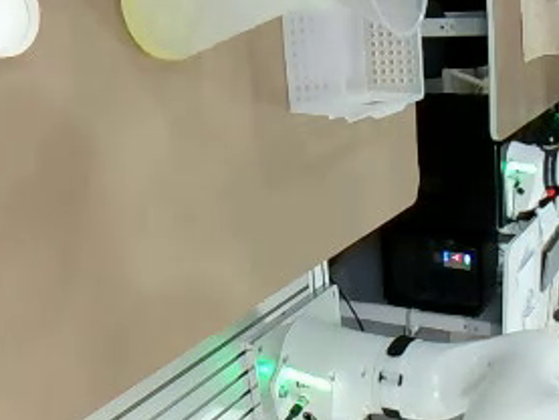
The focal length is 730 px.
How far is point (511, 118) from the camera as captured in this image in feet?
6.33

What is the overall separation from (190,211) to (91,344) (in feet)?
0.52

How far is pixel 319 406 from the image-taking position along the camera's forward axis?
3.246ft

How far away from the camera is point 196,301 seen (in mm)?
662

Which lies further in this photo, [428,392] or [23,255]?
[428,392]

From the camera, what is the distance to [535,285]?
212.0 centimetres

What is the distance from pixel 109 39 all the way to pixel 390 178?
53.8cm

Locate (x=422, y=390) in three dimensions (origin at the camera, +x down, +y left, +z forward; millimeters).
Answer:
(234, -184, 915)

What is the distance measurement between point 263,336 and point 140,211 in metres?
0.45

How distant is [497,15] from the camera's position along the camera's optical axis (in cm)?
178.0

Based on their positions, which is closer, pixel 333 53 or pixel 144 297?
pixel 144 297

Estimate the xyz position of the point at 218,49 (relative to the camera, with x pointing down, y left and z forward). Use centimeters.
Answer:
(-14.9, 5.8, 66.9)

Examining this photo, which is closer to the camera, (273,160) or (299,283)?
(273,160)

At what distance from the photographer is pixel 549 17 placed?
2.27 meters

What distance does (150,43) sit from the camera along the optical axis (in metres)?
0.57

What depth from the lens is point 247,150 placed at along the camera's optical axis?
714mm

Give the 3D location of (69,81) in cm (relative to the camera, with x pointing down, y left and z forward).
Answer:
(-9.5, 15.6, 52.2)

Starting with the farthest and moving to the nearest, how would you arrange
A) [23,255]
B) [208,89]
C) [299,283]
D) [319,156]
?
[299,283] → [319,156] → [208,89] → [23,255]

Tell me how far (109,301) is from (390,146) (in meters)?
0.54

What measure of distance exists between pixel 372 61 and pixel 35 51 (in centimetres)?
47.9

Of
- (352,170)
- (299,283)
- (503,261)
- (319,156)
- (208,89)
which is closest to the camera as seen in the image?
(208,89)

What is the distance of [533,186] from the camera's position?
6.288 feet

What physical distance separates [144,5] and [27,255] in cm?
20.8
